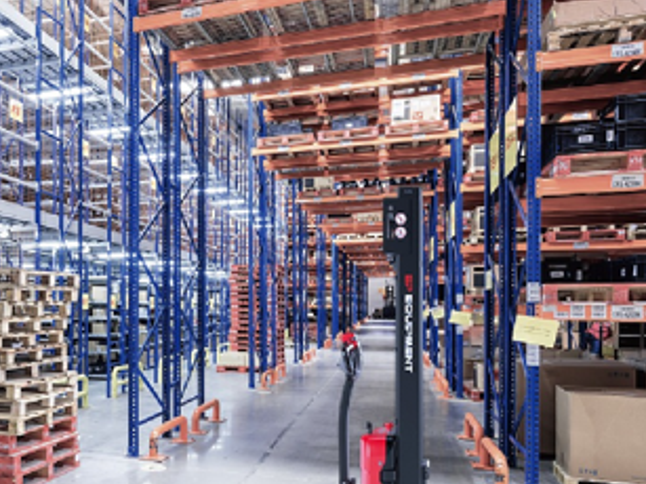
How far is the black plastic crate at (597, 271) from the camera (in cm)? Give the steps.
Edge pixels: (583, 272), (613, 272)
Real size ≈ 30.9 cm
Size in the image = 613 - 583 = 30 px
Focal length ≈ 520 px
Distance from the camera = focal length · real size / size in the image = 520 · 30.9 / 30 = 535.6 cm
